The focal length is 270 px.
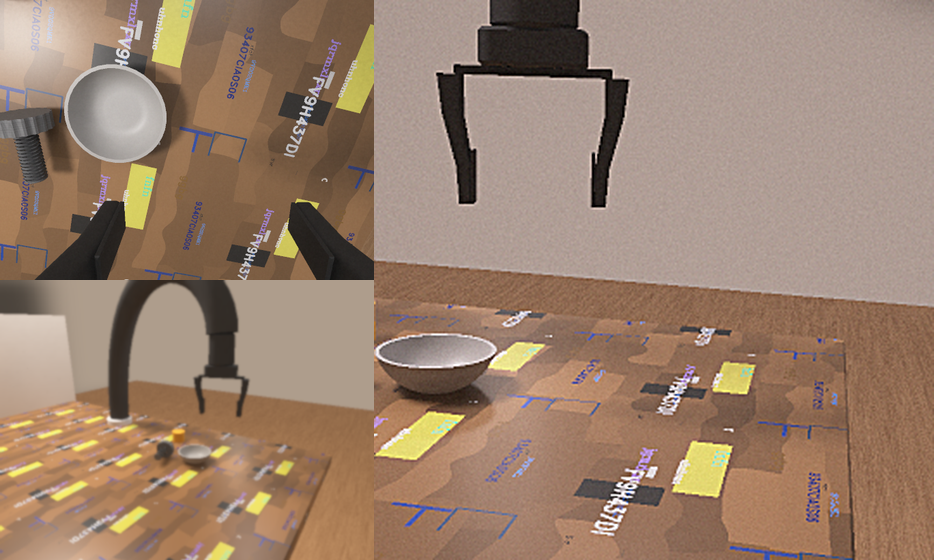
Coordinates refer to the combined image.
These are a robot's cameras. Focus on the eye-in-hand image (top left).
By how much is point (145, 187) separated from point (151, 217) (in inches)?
1.51

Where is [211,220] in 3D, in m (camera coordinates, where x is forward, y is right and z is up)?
(0.295, 0.028, -0.089)

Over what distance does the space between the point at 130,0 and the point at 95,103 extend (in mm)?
94

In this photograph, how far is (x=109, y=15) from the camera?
0.226 m

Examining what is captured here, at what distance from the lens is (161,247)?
0.307m

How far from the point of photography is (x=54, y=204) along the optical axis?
0.287 meters

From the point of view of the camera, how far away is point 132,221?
0.295 m

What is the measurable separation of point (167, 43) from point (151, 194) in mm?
153

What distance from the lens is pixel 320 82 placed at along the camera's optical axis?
9.66 inches

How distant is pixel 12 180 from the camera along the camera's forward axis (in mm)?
278

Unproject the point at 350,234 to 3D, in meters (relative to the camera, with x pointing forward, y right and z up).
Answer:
(0.303, 0.187, -0.109)

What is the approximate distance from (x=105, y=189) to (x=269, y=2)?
23.8cm

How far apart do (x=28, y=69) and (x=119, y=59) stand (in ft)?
0.273

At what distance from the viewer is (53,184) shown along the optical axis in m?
0.279

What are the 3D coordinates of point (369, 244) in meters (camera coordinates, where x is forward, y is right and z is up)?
(1.431, 0.989, -0.565)

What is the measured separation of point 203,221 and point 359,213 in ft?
0.569

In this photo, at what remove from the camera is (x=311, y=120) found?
0.258 m

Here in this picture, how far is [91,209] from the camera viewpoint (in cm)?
28.9
